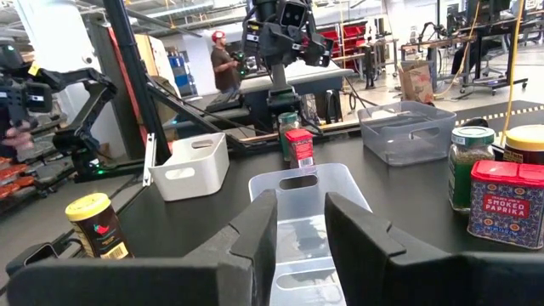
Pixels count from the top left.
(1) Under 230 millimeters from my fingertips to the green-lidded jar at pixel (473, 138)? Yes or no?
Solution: No.
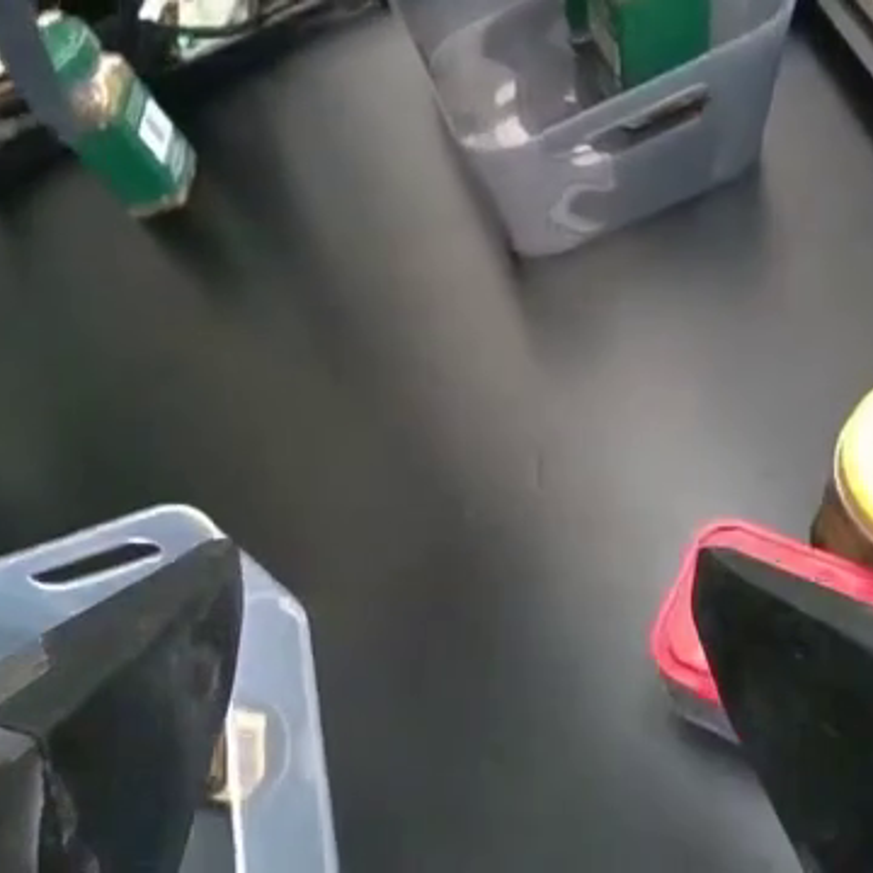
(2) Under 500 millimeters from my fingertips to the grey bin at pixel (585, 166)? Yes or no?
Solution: Yes.
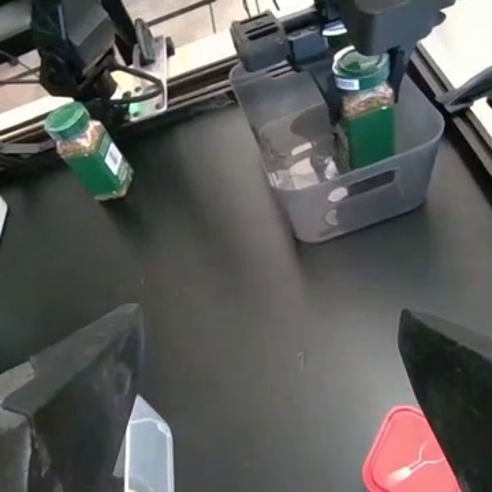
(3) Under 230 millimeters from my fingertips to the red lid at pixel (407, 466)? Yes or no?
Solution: Yes.
